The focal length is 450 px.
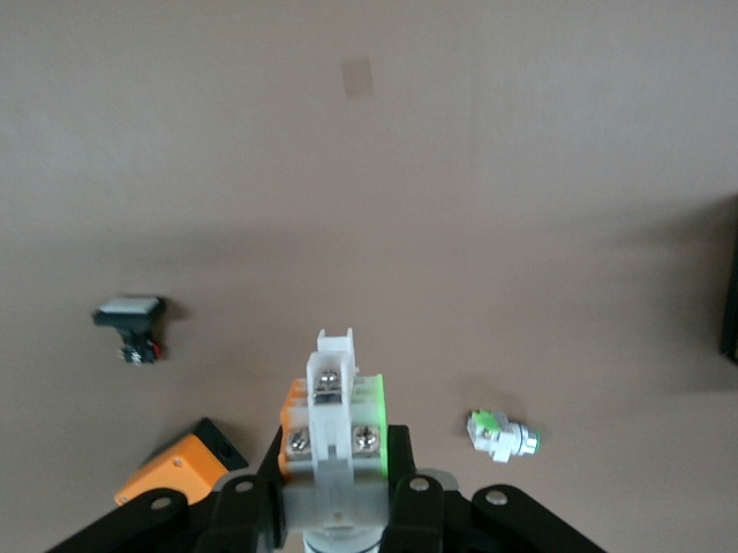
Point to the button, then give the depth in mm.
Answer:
[332,422], 123 mm

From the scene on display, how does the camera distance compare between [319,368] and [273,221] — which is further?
[273,221]

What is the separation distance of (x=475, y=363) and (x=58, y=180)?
0.41 metres

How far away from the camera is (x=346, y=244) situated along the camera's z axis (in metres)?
0.40

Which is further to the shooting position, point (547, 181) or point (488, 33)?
point (547, 181)

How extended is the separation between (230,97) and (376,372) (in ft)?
0.90

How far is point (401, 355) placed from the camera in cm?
42.1

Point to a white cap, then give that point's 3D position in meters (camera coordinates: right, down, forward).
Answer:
[133,317], at (-0.204, 0.031, 0.379)

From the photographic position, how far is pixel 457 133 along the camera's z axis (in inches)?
14.58

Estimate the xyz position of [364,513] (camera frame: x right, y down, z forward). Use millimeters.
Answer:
(-2, 65, 125)

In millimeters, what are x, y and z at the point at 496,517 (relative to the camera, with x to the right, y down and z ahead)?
(28, 54, 102)

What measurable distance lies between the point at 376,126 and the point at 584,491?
418 mm

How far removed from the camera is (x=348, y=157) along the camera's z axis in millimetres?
376

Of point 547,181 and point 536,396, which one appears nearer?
point 547,181

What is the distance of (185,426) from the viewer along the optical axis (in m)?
0.44

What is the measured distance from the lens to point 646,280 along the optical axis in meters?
0.40

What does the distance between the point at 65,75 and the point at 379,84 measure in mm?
256

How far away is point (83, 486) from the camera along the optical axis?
460 mm

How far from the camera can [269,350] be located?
421mm
